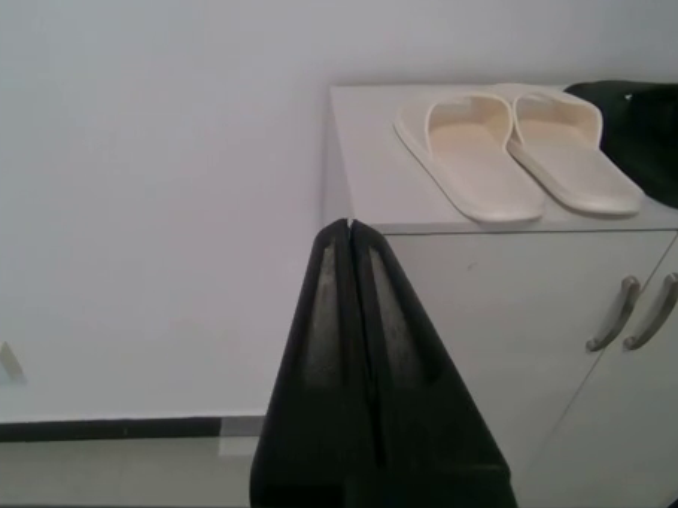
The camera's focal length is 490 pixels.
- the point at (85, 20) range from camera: 16.9 inches
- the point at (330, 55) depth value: 19.0 inches
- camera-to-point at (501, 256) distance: 13.1 inches
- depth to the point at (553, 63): 20.5 inches
